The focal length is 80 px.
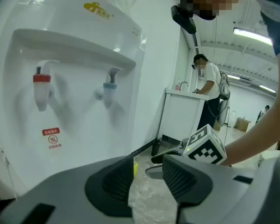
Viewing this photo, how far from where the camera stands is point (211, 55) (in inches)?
86.82

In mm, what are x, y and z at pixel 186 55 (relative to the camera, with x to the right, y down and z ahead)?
(1326, -1679, 1990)

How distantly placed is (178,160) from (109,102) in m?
0.147

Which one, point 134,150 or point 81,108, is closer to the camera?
point 81,108

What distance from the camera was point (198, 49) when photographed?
84.19 inches

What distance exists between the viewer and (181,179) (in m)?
0.058

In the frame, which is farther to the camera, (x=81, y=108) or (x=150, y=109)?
(x=150, y=109)

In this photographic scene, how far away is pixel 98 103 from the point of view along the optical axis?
0.617 ft

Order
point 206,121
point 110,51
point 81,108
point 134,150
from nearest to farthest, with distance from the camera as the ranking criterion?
point 110,51 → point 81,108 → point 134,150 → point 206,121

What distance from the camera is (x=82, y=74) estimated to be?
0.145 m

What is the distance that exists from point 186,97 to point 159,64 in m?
0.483

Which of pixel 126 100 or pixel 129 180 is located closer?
pixel 129 180

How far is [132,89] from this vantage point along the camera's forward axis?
21.4 cm

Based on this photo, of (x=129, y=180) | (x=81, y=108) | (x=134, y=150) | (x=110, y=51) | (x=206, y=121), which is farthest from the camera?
(x=206, y=121)

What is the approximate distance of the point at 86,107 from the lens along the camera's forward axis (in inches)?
6.63

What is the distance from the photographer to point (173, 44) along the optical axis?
90.3 centimetres

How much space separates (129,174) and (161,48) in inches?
38.99

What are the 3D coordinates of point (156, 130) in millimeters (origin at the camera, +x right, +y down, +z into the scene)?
(226, 256, 1115)

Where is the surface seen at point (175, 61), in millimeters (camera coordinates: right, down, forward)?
(523, -763, 1089)

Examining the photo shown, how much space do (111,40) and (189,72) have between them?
295.6 cm

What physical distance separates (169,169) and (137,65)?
0.217 metres

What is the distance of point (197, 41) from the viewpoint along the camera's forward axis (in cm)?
179.2

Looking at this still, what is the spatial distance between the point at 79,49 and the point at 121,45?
0.083 metres
